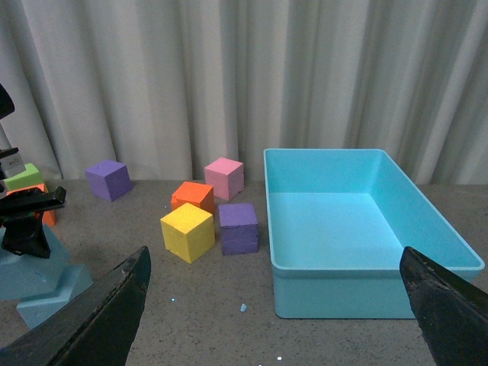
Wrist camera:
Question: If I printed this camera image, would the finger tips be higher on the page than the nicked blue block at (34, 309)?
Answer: yes

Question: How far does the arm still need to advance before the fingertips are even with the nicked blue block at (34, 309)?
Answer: 146 millimetres

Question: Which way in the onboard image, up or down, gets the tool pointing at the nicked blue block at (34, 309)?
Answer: down

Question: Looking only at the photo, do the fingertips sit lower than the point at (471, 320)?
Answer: no

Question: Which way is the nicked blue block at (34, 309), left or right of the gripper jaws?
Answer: left

